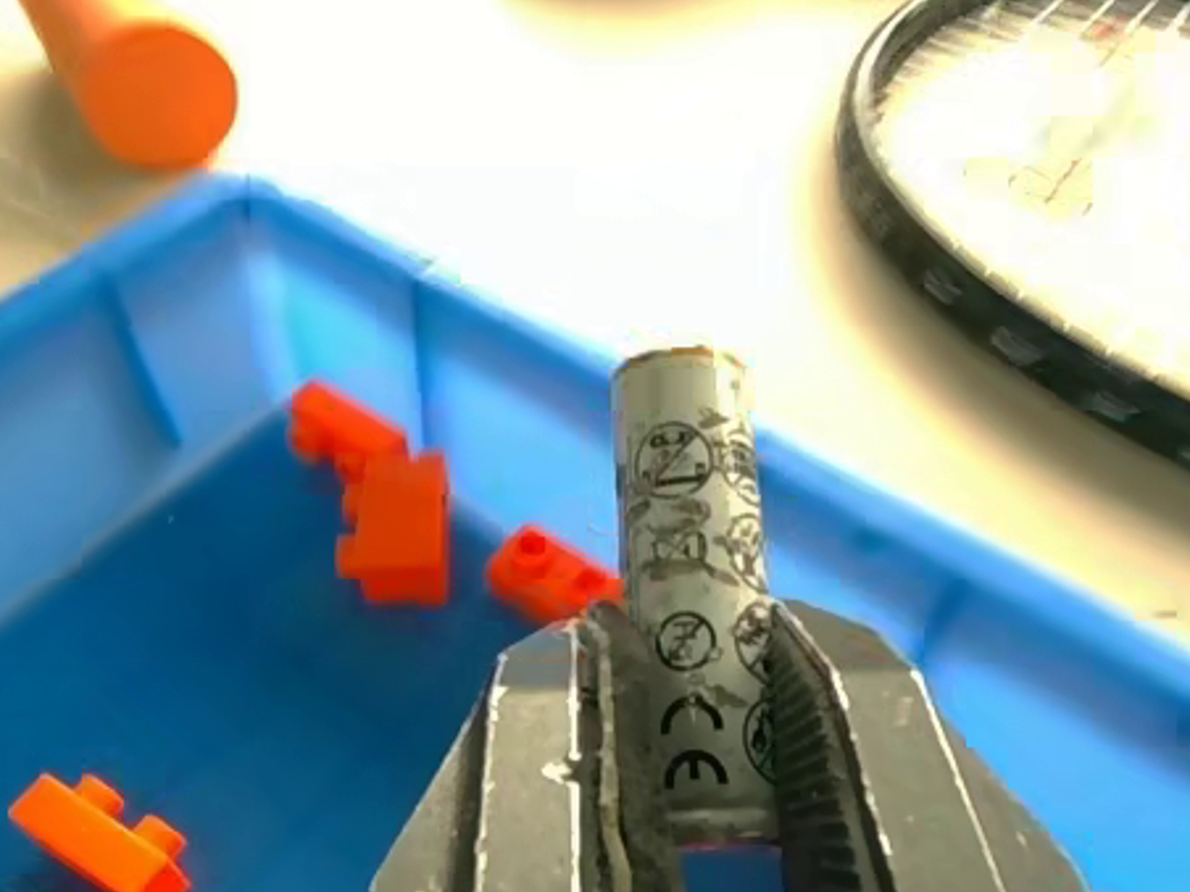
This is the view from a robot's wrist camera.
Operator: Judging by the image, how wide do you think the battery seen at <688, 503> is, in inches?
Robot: Around 0.5 inches, I'd say.
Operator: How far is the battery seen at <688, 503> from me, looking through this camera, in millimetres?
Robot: Roughly 104 millimetres from the viewpoint.
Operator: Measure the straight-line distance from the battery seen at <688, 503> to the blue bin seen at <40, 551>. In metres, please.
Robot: About 0.169 metres.
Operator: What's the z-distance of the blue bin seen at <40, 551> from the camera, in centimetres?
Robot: 21.8 centimetres from the camera.
